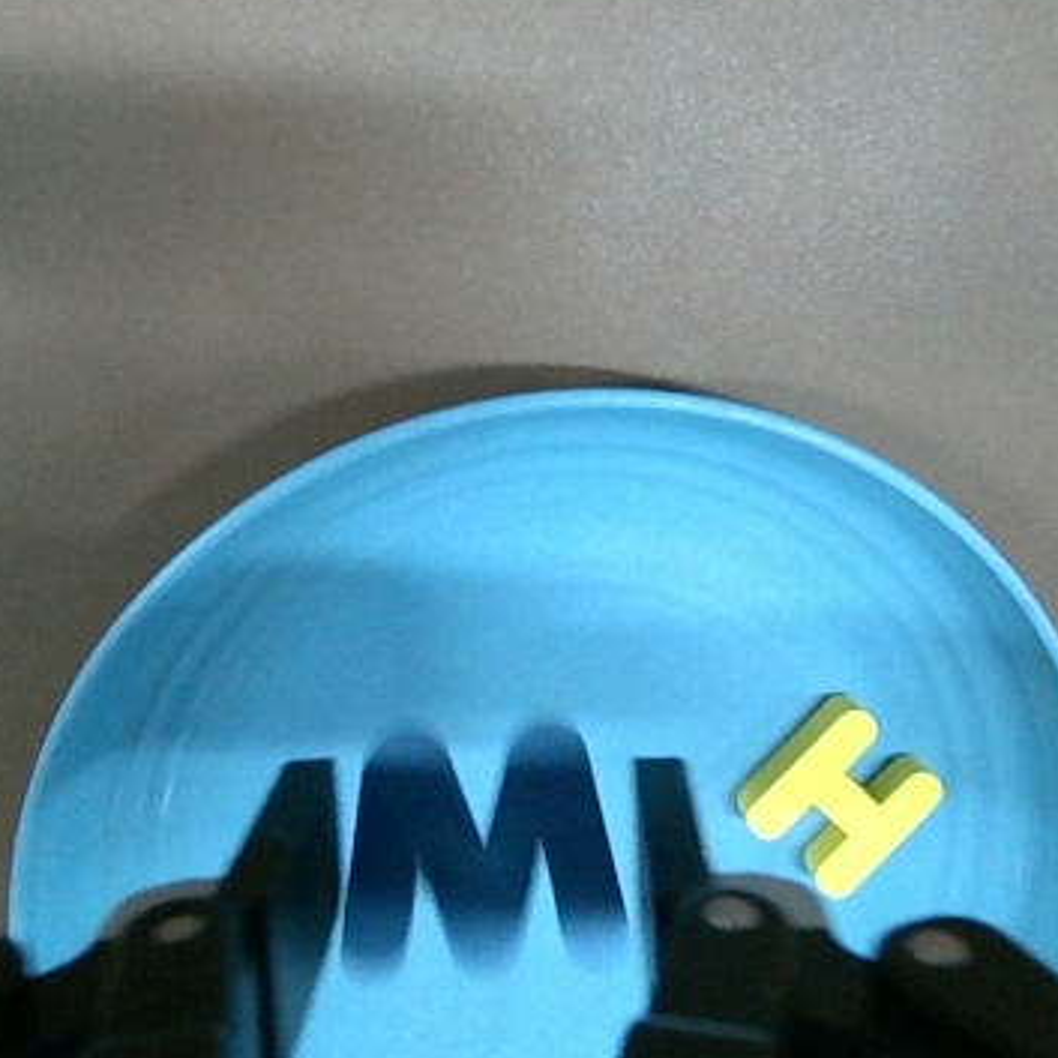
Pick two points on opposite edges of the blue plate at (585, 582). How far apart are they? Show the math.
Actual span: about 18.3 cm
Edge pixels: (12, 876), (1053, 629)
Span in the image = sqrt((1053 - 12)^2 + (876 - 629)^2) = 1070 px
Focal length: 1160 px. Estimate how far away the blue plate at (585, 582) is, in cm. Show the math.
Depth = focal length * actual span / span in the image = 1160 * 18.3 / 1070 = 19.8 cm
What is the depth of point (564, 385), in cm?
21.2
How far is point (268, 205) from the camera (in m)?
0.201
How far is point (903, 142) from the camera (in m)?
0.212
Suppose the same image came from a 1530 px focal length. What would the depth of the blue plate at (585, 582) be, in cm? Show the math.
Depth = focal length * actual span / span in the image = 1530 * 18.3 / 1070 = 26.2 cm
